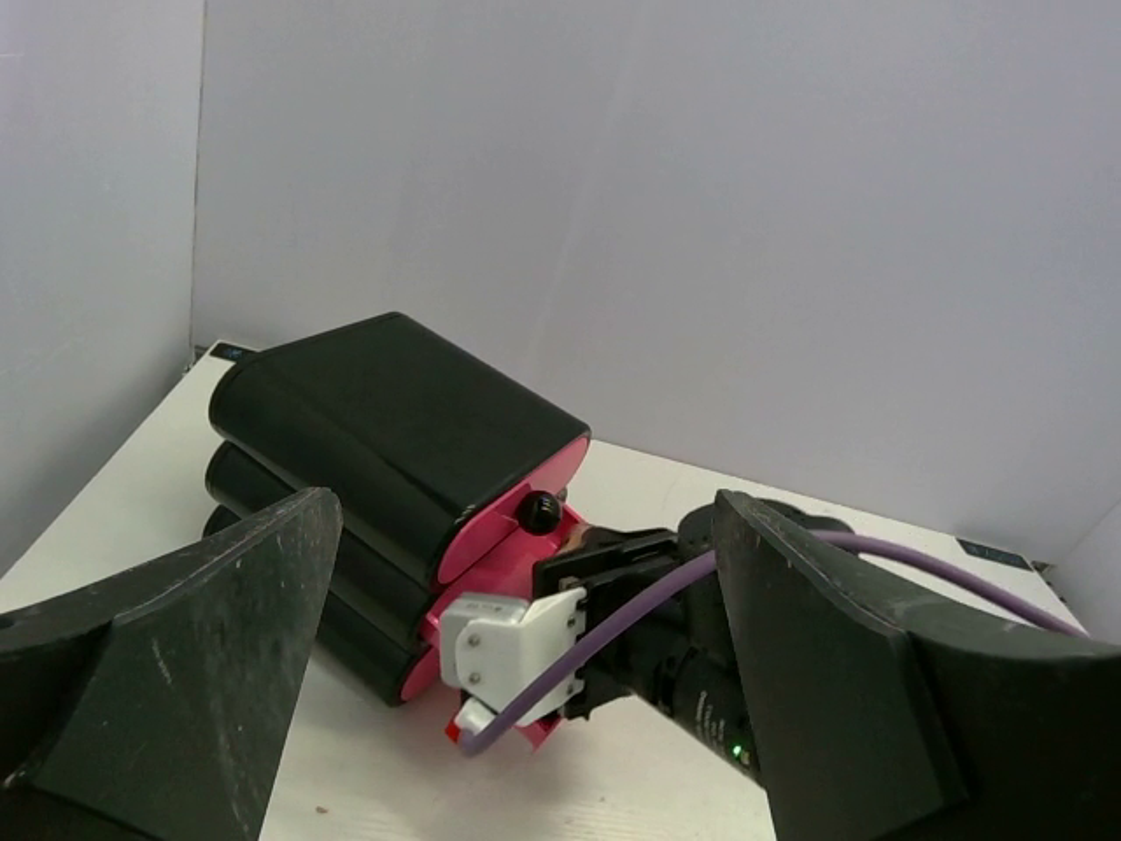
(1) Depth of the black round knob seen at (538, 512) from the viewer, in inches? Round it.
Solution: 18
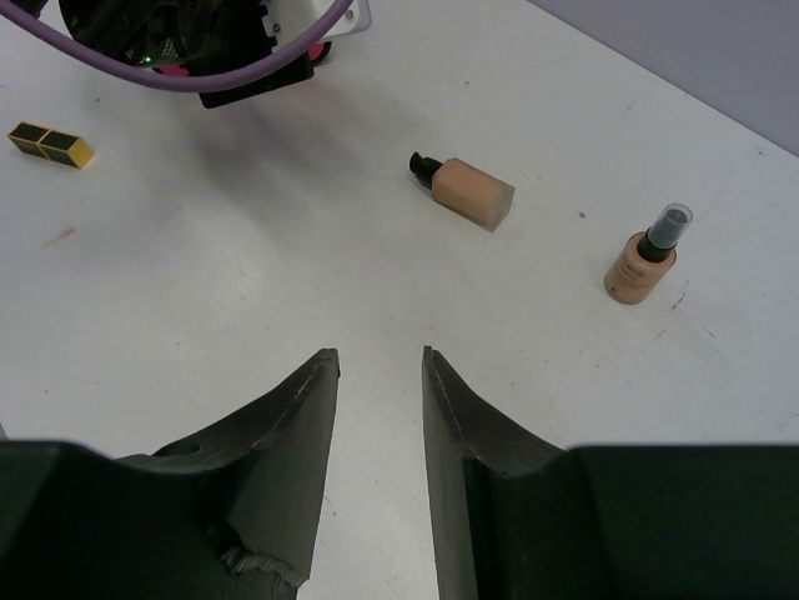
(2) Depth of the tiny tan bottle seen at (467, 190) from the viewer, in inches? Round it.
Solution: 17
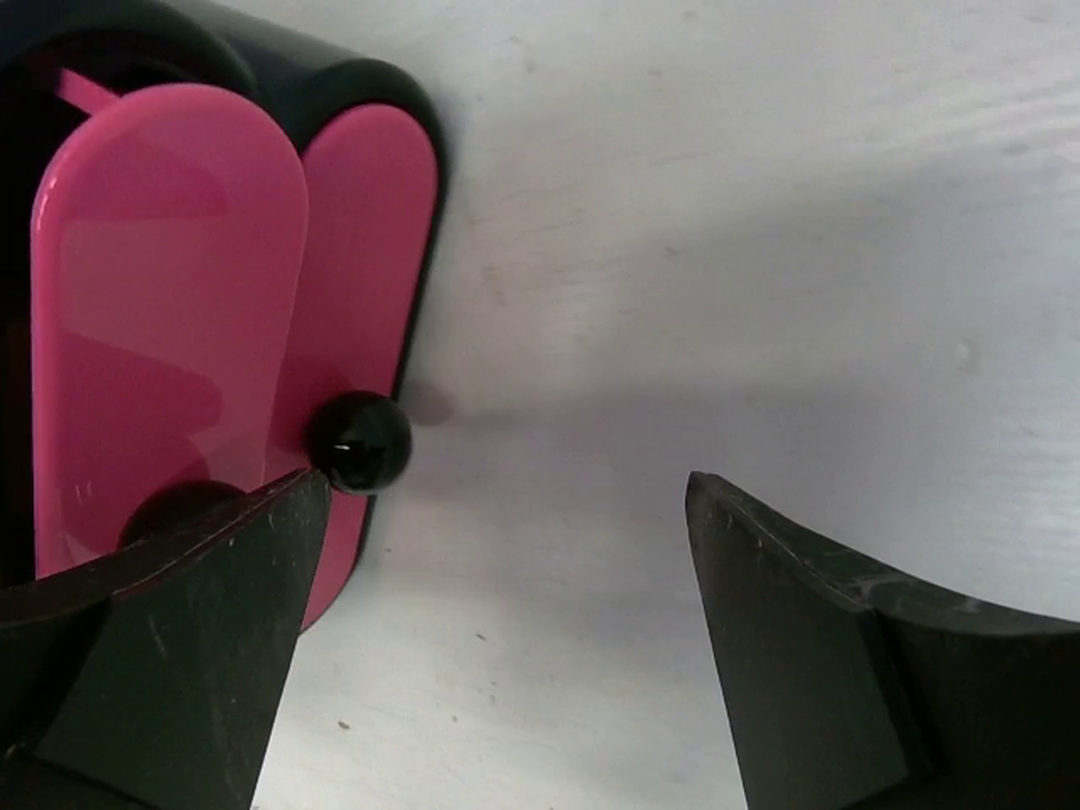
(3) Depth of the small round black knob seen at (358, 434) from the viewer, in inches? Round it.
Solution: 7
